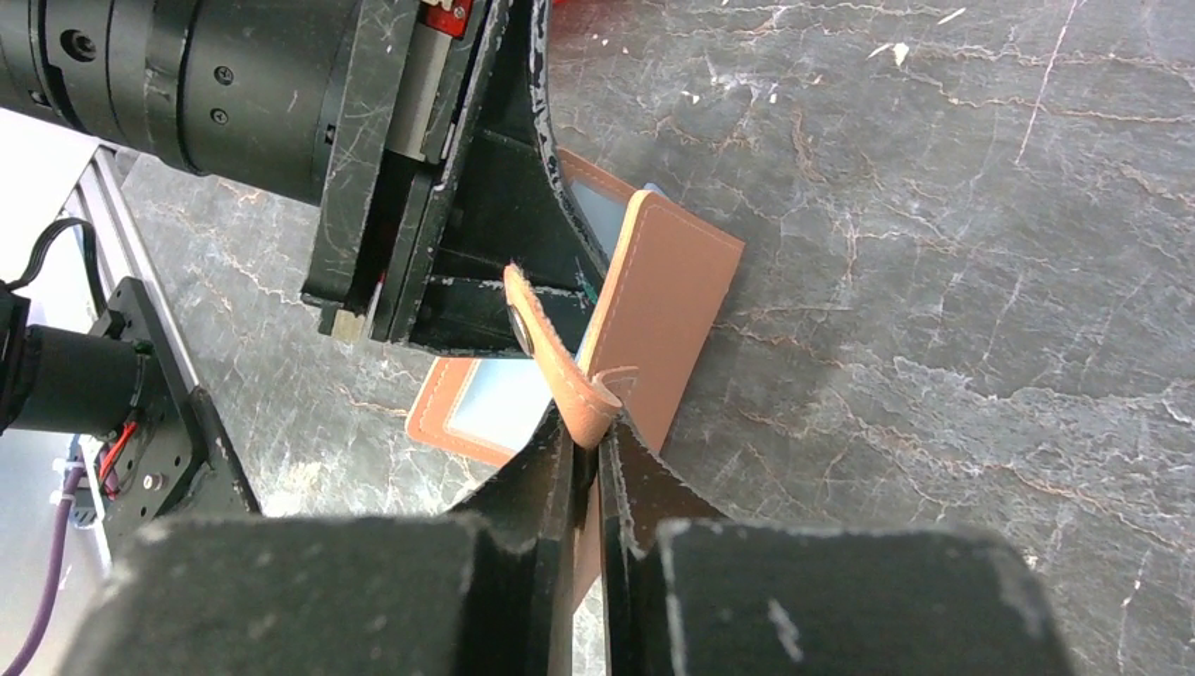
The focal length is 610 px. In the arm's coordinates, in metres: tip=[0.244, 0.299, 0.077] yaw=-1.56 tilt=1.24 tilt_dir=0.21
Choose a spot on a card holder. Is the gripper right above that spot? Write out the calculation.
Card holder: pixel (484, 402)
Where the gripper would land: (690, 441)
Offset right in the image ≈ -0.053 m
Offset up in the image ≈ 0.011 m
Image right, in the arm's axes = (cos(yaw), sin(yaw)) = (cos(-1.56), sin(-1.56)) = (0.011, -1.000)
Image up, in the arm's axes = (-sin(yaw), cos(yaw)) = (1.000, 0.011)
Move = offset right * image right + offset up * image up = -0.053 * (0.011, -1.000) + 0.011 * (1.000, 0.011) = (0.010, 0.053) m
Goal = tip + move = (0.244, 0.299) + (0.010, 0.053) = (0.254, 0.352) m
Distance to move = sqrt(0.010^2 + 0.053^2) = 0.054 m
Lined up (within 0.02 m)? 0.054 >= 0.02, so no
